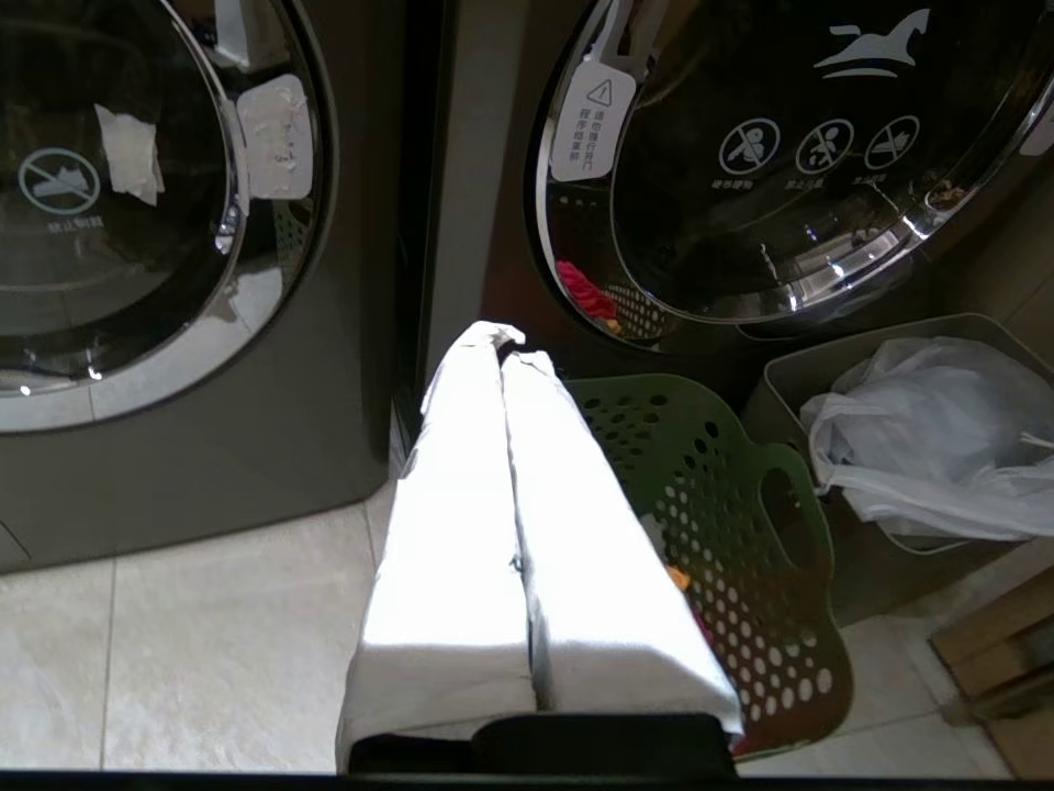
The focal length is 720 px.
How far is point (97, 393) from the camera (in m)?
0.675
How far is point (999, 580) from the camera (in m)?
0.980
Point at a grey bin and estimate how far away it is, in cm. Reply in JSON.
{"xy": [884, 578], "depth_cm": 73.8}
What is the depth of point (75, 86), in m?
0.472
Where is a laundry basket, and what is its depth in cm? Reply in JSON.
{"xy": [718, 487], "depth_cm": 78.1}
